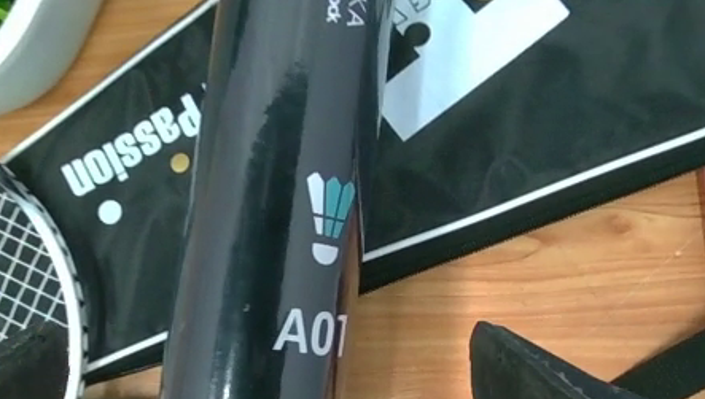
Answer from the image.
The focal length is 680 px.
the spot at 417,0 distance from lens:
30.1cm.
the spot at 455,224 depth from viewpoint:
28.2cm.
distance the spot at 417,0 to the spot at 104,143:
15.0cm.
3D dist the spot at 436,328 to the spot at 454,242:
3.8cm.
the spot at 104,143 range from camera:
29.9cm.
